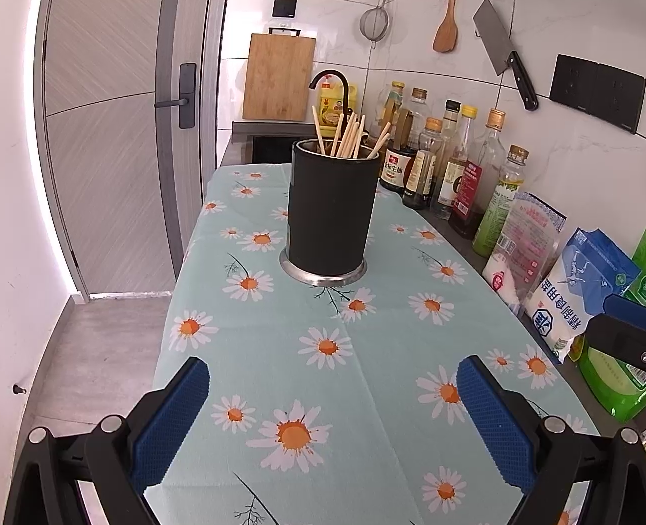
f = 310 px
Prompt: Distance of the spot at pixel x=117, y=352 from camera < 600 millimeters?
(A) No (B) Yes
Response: A

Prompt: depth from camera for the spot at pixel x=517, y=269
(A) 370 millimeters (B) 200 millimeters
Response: A

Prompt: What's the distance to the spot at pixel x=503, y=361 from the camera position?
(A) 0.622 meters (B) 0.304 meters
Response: B

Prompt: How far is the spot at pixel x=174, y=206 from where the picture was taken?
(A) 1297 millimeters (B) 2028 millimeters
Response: A

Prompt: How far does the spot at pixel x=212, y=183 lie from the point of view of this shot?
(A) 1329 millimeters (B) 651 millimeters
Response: B

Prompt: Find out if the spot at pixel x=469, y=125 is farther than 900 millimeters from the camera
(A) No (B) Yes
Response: A

